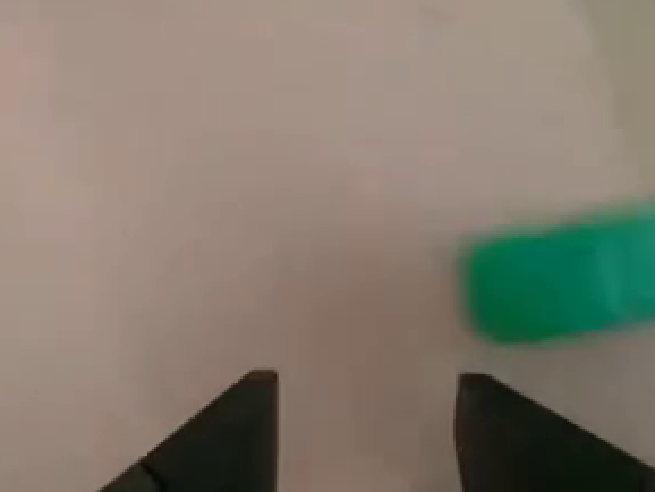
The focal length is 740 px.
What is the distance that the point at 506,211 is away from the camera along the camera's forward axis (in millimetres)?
124

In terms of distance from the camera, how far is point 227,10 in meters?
0.127

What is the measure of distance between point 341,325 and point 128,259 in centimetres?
3.8

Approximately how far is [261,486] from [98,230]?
0.060m

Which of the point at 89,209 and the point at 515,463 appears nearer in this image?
the point at 515,463

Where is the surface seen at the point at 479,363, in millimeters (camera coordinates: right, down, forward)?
(25, 20, 123)

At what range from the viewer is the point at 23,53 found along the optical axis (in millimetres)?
127

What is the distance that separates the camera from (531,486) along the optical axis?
0.079 metres

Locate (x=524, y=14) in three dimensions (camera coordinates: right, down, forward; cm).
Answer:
(3.3, -3.9, 12.6)

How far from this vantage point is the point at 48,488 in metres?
0.124

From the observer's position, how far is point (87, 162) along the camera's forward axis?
12.6 centimetres

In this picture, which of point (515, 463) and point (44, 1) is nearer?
point (515, 463)

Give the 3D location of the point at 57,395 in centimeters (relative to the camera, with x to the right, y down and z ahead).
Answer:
(-4.7, 2.6, 12.5)

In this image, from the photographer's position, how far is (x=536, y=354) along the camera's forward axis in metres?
0.123

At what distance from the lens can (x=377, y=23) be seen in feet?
0.414

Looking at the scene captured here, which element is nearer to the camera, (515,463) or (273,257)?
(515,463)

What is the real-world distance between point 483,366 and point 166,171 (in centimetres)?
6.3

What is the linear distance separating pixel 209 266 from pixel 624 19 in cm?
8.1

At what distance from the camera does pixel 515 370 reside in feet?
0.405

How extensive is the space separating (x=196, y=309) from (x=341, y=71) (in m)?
0.047

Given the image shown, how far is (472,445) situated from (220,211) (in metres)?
0.057
